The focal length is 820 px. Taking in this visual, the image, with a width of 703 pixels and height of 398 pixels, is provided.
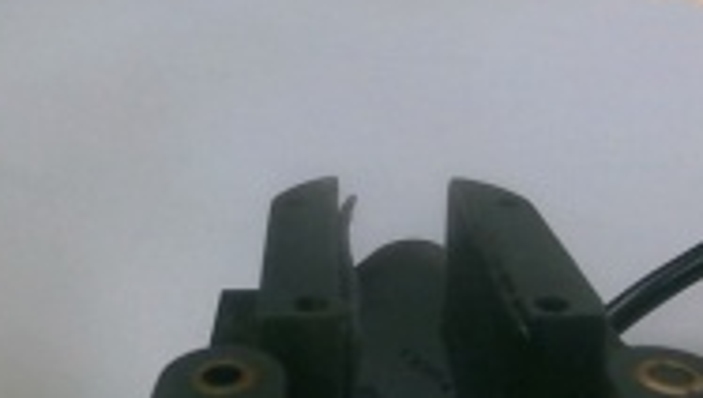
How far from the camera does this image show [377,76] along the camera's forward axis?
12.93 inches

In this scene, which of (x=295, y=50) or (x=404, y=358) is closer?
(x=404, y=358)

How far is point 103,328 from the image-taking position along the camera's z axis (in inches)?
9.30

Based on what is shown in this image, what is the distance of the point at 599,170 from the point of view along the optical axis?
0.872 ft

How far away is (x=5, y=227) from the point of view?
279 mm

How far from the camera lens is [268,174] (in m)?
0.286

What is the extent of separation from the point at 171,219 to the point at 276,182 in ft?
0.124

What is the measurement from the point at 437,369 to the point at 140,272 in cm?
14.1

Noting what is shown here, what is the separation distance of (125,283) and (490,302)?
0.609 feet

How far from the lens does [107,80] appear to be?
354 mm

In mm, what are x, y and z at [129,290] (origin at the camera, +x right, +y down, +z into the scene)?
(-68, 28, 247)

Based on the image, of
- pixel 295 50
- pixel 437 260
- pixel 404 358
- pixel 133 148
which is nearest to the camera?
pixel 404 358

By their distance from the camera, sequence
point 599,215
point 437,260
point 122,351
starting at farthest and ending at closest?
point 599,215, point 122,351, point 437,260

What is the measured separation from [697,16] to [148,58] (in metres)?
0.233

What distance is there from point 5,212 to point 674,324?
0.221 metres

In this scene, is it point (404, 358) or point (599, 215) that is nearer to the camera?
point (404, 358)

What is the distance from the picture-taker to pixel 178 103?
332 mm

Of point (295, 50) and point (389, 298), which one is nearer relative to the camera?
point (389, 298)

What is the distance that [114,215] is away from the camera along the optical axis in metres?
0.277

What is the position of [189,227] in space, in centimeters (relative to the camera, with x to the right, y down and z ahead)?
(-5.3, 0.9, 26.8)

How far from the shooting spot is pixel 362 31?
0.360m

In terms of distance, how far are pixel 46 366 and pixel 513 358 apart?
0.183m

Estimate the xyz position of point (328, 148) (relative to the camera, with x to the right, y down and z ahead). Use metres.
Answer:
(-0.008, -0.018, 0.294)
